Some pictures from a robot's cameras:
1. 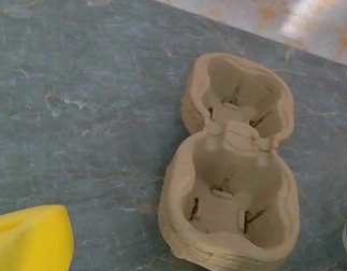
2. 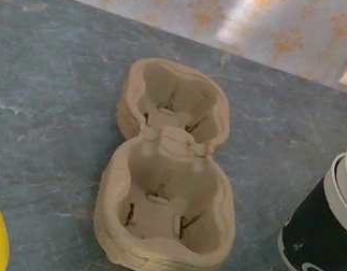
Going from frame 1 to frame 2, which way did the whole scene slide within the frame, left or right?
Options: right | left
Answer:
left
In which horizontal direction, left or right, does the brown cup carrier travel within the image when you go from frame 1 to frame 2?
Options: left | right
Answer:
left
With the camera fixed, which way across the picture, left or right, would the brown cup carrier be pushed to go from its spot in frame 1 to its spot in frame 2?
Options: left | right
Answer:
left
